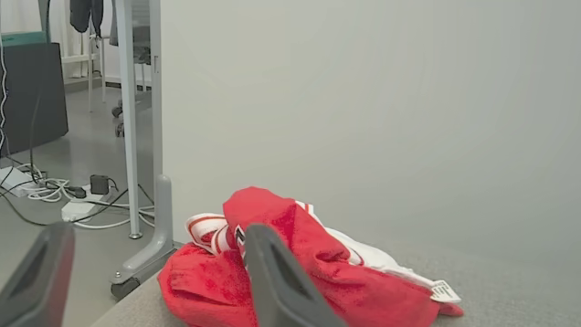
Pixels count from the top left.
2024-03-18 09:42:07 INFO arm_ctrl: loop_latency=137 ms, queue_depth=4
1. Point x=260, y=89: more than 1 m from the lens or not? Return a boolean.
False
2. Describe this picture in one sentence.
A crumpled red and white cloth item lies on a grey surface in front of a pale panel, with gripper fingers in the foreground and cables on the floor at the left.
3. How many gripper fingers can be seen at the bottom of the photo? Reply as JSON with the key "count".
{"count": 2}
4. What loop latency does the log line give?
137 ms
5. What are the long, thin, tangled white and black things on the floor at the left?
They are electrical cables.
6. For this image, determine the depth of the point at x=369, y=305. Measure in m.
0.278 m
